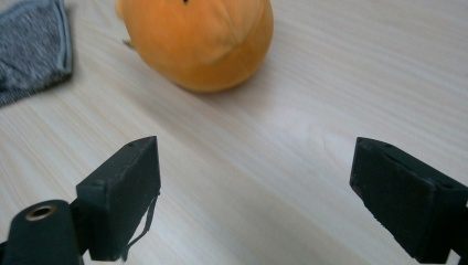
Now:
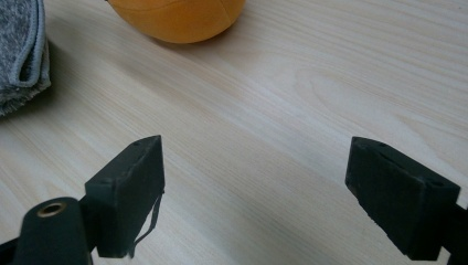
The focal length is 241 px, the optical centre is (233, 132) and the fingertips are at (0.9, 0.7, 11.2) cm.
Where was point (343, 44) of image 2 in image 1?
[355, 101]
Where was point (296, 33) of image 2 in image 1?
[311, 86]
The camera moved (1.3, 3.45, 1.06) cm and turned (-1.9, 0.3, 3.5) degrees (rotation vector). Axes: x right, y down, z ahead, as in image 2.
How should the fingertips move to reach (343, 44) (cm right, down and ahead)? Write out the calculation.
Match in image 1: (355, 101)
Lens distortion: small
Without the rotation = (355, 101) rotated by (1.9, -0.3, -3.5) degrees = (352, 86)
Disparity in y = 86 - 44 = 42 px
Pixels from centre = 86 - 132 = -46 px
Depth = (focal length * move down - pixels from centre * move ahead) / disparity = (241 * 3.45 - (-46) * 1.06) / 42 = (831.45 - (-48.76)) / 42 = 880.21 / 42 = 21.0 cm
Right of the camera = (x - centre x) * depth / focal length = (343 - 233) * 21.0 / 241 = 9.6 cm
Down from the camera = (y - centre y) * depth / focal length = (44 - 132) * 21.0 / 241 = -7.7 cm
Offset = (right, down, depth) - fingertips = (9.6, -7.7, 21.0) - (0.9, 0.7, 11.2) = (8.7, -8.4, 9.8) cm
If I closed now, would that point be between the fingertips? no
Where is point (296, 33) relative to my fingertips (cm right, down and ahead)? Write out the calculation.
Match in image 1: (311, 86)
Lens distortion: small
Without the rotation = (311, 86) rotated by (1.9, -0.3, -3.5) degrees = (307, 73)
Disparity in y = 73 - 33 = 40 px
Pixels from centre = 73 - 132 = -59 px
Depth = (focal length * move down - pixels from centre * move ahead) / disparity = (241 * 3.45 - (-59) * 1.06) / 40 = (831.45 - (-62.54)) / 40 = 893.99 / 40 = 22.3 cm
Right of the camera = (x - centre x) * depth / focal length = (296 - 233) * 22.3 / 241 = 5.8 cm
Down from the camera = (y - centre y) * depth / focal length = (33 - 132) * 22.3 / 241 = -9.2 cm
Offset = (right, down, depth) - fingertips = (5.8, -9.2, 22.3) - (0.9, 0.7, 11.2) = (4.9, -9.9, 11.1) cm
If I closed now, would that point be between the fingertips? no
